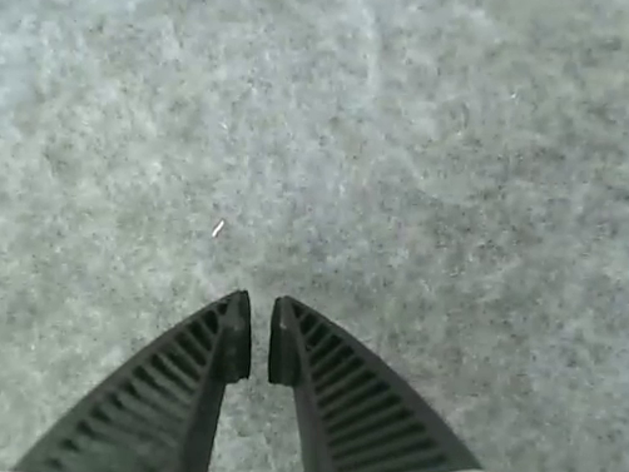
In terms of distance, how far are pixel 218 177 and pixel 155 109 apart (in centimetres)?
2.5

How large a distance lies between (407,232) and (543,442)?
0.196ft

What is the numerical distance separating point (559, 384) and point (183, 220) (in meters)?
0.100

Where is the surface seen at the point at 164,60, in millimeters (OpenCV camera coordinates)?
(-39, -46, 147)

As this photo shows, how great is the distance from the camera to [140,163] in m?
0.143

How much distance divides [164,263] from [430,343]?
0.068 m

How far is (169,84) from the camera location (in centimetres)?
14.6

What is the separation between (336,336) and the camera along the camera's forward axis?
115 millimetres

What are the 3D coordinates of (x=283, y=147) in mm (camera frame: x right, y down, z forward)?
(-8, -23, 146)

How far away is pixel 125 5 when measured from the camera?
14.8cm

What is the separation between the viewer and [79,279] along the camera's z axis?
5.34 inches

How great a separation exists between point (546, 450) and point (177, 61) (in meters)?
0.134

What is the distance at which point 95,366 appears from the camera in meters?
0.134

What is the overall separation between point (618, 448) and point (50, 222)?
149mm

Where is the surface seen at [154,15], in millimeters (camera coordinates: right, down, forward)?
(-43, -59, 148)

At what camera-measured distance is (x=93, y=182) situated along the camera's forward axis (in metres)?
0.139

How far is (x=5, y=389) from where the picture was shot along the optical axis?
133mm

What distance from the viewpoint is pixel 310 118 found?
0.147 meters
